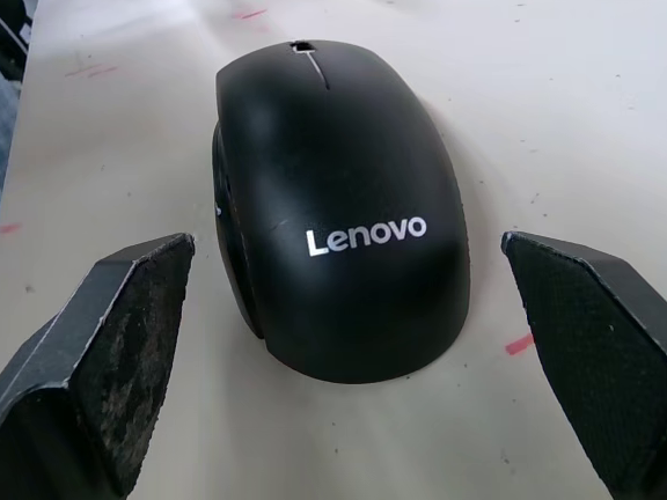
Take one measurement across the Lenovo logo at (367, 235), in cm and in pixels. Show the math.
Real span ≈ 2.9 cm
Edges: (307, 244), (426, 228)
Apparent span = √((426 - 307)² + (244 - 228)²) = 120 px
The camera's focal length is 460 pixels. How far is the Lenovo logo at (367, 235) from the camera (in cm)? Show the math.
Depth = focal length × real span / apparent span = 460 × 2.9 / 120 = 11.1 cm
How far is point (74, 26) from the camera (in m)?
0.30
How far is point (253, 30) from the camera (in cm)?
24.9
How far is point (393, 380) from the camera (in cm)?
10.7
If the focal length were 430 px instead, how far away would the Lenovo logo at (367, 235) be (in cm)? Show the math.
Depth = focal length × real span / apparent span = 430 × 2.9 / 120 = 10.4 cm
